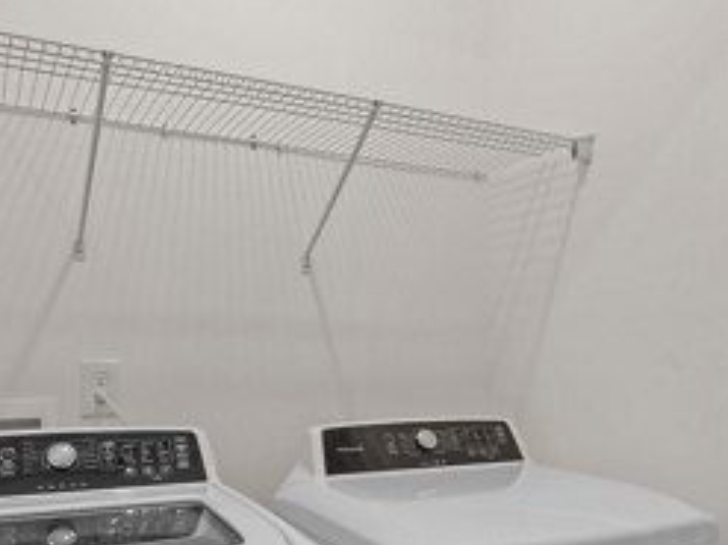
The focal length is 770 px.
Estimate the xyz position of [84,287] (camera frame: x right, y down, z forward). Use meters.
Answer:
(-0.70, 0.05, 2.00)

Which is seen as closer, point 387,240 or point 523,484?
point 523,484

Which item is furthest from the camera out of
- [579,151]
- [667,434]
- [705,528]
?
[579,151]

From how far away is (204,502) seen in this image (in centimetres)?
154

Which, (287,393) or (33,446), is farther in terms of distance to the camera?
(287,393)

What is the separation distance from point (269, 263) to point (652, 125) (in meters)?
1.08

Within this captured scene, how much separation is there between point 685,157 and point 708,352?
477mm

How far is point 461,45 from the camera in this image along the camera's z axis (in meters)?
2.63

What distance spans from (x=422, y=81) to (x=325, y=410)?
1079mm

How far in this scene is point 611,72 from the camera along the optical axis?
2.14 metres

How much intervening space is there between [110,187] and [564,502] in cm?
137

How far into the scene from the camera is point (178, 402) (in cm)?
205

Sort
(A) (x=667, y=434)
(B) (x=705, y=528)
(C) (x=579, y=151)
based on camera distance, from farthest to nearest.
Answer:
(C) (x=579, y=151)
(A) (x=667, y=434)
(B) (x=705, y=528)

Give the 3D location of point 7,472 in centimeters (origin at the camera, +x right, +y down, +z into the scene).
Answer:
(-73, 42, 157)

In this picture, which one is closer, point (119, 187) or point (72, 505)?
point (72, 505)

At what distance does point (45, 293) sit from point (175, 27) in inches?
30.7

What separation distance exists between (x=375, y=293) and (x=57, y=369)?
0.92 m

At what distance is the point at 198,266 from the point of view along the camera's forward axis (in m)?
2.14

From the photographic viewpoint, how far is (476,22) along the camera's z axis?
267 centimetres

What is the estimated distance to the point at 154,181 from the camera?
6.95 ft

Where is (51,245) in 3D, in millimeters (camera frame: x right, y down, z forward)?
(-764, -51, 1978)

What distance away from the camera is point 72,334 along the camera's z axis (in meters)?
1.96

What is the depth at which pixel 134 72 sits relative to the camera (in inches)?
71.5
